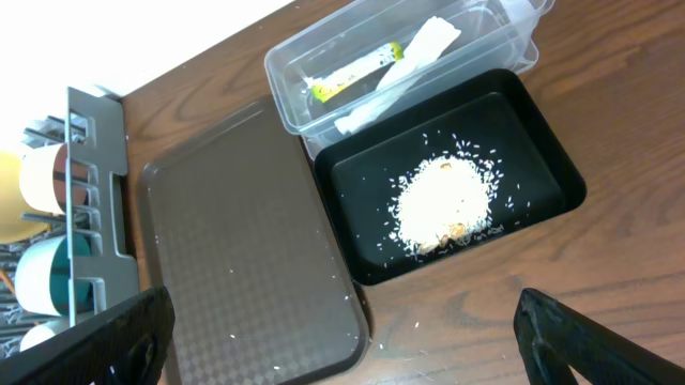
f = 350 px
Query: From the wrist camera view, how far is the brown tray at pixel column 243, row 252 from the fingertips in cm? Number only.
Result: 43.4
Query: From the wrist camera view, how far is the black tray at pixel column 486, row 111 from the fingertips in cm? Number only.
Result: 41.7
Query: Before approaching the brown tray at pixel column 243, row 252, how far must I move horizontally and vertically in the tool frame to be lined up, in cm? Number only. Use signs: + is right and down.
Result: [-14.1, 21.9]
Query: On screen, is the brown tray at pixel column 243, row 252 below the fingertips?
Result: no
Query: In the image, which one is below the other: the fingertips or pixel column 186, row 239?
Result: the fingertips
